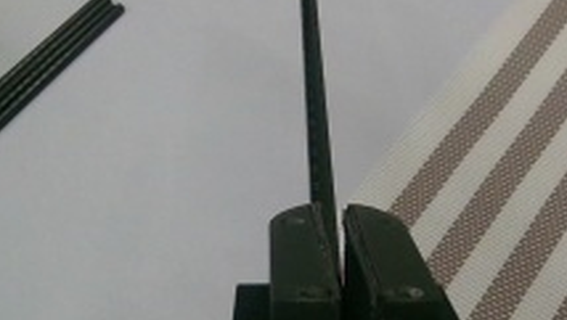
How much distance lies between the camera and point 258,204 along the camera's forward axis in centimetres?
22.2

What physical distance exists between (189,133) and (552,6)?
169mm

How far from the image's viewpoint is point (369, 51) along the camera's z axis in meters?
0.258

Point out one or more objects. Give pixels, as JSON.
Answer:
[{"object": "single thin black rod", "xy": [311, 72]}]

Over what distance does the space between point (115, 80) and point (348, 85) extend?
4.14 inches

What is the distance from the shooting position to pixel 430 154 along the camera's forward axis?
0.226 m

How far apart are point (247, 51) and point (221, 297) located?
0.382ft

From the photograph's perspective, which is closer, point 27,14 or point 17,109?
point 17,109

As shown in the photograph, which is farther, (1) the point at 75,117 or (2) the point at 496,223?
(1) the point at 75,117

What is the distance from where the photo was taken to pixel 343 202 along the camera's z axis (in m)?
0.219

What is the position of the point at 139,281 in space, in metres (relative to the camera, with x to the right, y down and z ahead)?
(-0.054, 0.045, 0.211)

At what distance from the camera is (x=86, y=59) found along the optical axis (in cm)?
27.5

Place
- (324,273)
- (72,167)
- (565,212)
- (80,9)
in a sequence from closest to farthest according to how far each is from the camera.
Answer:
(324,273) < (565,212) < (72,167) < (80,9)

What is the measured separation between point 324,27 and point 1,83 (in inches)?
5.92

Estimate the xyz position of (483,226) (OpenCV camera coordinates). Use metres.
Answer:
(0.073, 0.024, 0.207)

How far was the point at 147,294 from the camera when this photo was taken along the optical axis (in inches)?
8.17

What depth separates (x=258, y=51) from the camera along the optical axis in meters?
0.265

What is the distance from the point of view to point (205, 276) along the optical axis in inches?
8.22
